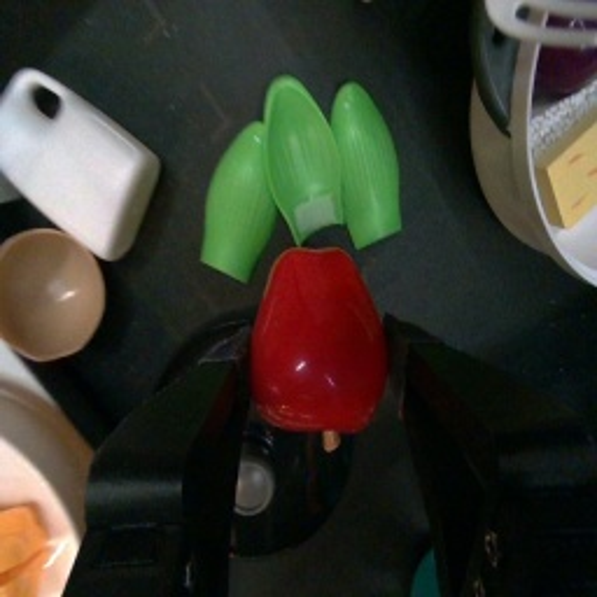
- Let me know the depth of the point at (204, 187).
- 0.252 meters
